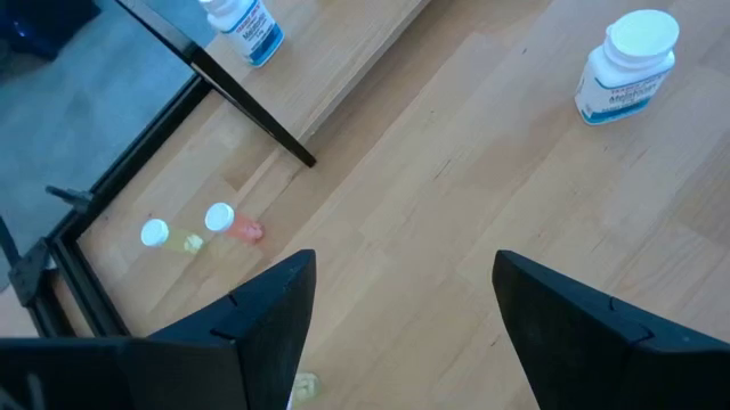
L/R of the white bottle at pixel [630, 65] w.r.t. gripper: Right
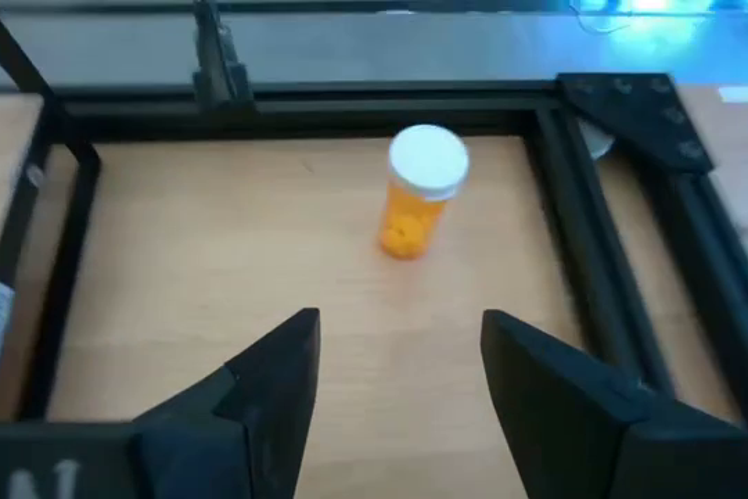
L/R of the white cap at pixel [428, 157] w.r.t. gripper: Right
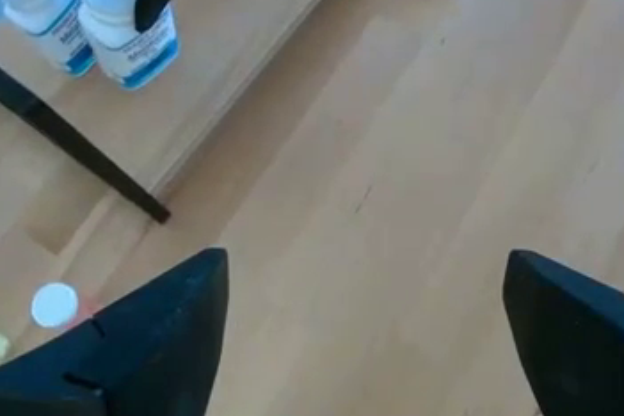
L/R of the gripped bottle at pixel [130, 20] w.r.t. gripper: Left
